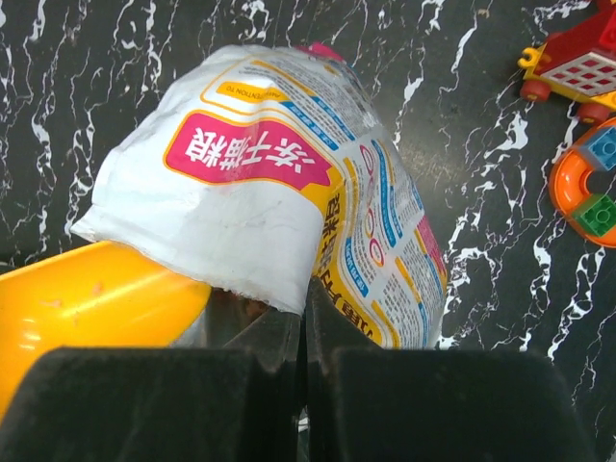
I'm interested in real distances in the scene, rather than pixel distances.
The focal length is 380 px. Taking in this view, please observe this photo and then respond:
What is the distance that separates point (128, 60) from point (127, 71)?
0.013 meters

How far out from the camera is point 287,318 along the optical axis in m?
0.099

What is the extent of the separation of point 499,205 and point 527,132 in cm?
8.4

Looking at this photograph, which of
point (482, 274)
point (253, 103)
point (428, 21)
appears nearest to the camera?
point (253, 103)

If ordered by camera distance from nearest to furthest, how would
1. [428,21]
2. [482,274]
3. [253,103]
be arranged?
[253,103], [428,21], [482,274]

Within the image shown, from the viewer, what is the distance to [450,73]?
1.327ft

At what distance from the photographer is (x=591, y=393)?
0.448 meters

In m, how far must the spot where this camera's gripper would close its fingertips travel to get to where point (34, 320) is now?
0.124

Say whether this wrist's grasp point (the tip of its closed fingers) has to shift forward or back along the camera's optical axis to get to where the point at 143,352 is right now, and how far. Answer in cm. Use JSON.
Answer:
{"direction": "back", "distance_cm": 11.6}

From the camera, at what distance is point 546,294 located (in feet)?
1.423

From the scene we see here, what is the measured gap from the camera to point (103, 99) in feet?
1.430

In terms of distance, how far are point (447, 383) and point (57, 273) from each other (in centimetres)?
18.5

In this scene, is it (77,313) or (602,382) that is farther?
(602,382)

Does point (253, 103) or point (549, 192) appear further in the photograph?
point (549, 192)

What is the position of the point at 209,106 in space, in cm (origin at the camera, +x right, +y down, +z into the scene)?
(-4.3, -5.6, 16.4)

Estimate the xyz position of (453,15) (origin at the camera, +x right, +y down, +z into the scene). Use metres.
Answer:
(0.154, -0.232, 0.395)

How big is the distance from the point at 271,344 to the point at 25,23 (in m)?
0.540

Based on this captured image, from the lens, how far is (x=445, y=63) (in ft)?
1.323

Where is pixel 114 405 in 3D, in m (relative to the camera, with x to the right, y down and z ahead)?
(-0.016, 0.014, 0.030)

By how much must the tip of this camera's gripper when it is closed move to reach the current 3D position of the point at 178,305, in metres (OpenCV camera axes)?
(-0.061, 0.014, 0.032)

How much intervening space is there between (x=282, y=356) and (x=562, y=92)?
44.5 centimetres

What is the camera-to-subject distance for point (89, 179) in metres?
0.452

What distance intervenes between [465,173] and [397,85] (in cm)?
12.3

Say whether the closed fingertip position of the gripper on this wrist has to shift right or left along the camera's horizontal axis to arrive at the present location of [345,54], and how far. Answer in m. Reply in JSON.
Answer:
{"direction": "right", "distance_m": 0.041}

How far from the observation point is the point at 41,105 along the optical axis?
44.2 centimetres

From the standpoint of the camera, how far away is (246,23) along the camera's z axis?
1.350ft

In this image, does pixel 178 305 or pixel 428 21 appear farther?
pixel 428 21
